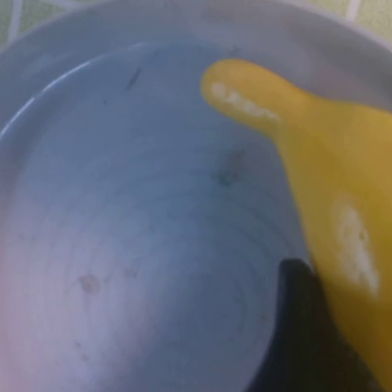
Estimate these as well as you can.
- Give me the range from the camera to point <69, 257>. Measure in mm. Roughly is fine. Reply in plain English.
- 171 mm.
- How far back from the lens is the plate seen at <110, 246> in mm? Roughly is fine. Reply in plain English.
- Close to 170 mm.
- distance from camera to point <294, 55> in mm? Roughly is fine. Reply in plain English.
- Close to 149 mm.
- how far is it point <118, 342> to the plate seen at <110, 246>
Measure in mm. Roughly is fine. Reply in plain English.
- About 35 mm, straight-line.
